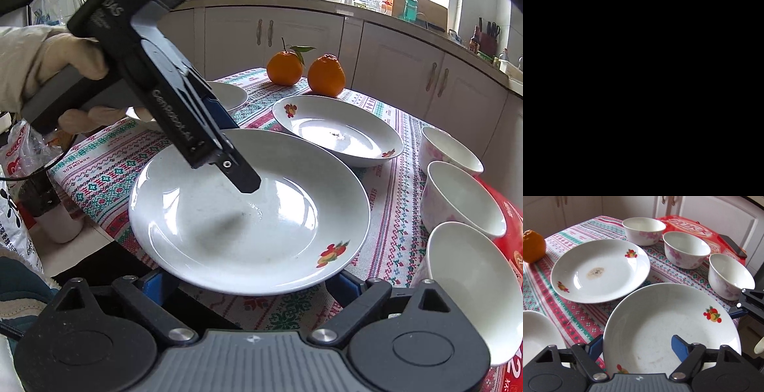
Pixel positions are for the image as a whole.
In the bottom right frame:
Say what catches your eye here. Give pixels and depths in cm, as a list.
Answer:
- red package (704, 231): 51.6 cm
- patterned tablecloth (578, 315): 18.8 cm
- dark phone (732, 245): 45.8 cm

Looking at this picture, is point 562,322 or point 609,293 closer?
point 562,322

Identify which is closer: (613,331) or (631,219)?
(613,331)

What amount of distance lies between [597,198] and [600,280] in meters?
1.076

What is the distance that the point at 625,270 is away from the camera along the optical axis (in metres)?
0.257

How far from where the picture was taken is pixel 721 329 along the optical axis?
164 mm

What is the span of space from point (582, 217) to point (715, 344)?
119.1 cm

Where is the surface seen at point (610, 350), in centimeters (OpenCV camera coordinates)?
(-3.4, 5.9, 12.9)

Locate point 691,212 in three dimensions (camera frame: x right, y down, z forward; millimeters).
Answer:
(281, -481, 645)

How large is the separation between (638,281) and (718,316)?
0.133 meters

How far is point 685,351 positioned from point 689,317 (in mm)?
92

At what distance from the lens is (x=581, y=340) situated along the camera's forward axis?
0.532 ft

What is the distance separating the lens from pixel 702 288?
0.822ft

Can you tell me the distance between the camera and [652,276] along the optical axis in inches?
10.15

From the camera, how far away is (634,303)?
16.8 centimetres

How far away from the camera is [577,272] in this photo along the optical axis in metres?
0.246

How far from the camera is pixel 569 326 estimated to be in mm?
173

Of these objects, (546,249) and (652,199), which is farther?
(652,199)
